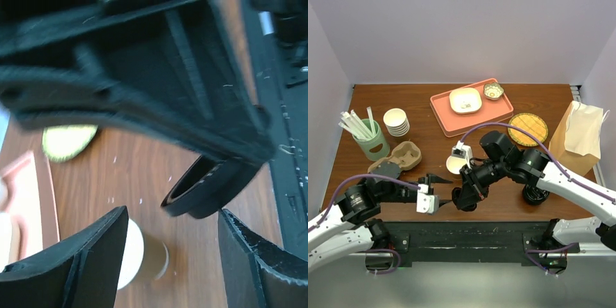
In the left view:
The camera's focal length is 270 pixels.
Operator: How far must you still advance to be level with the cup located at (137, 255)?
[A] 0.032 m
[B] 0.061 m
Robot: [B] 0.061 m
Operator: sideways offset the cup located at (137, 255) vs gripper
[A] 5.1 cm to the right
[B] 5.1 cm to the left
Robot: [B] 5.1 cm to the left
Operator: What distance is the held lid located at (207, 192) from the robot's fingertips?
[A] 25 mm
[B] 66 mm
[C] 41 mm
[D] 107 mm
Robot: [A] 25 mm
